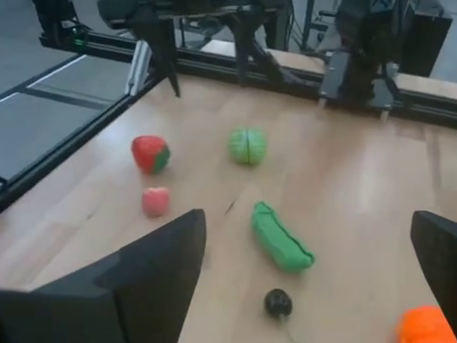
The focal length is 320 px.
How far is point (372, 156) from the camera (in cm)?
46.6
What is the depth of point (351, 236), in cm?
35.6
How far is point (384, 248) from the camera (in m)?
0.35
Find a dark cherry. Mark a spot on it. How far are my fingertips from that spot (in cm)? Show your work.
Where the fingertips would meet: at (303, 230), depth ≈ 10.9 cm
Dark cherry: at (279, 305), depth ≈ 27.2 cm
Forward = object depth − fingertip depth = 27.2 − 10.9 = 16.3 cm
Right of the fingertips ≈ -0.5 cm
Down from the fingertips ≈ 9.3 cm
Distance = √(forward² + right² + down²) = √(16.3² + (-0.5)² + 9.3²) = 18.8 cm
